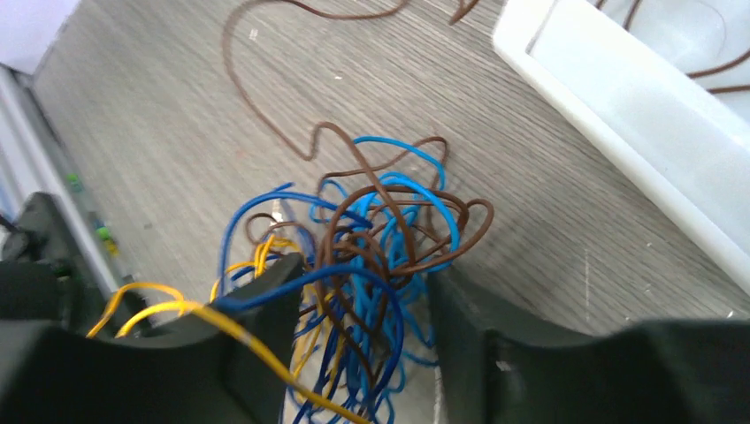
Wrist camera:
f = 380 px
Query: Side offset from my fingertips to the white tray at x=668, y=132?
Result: right by 3.2 inches
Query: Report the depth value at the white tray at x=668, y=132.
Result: 4.0 inches
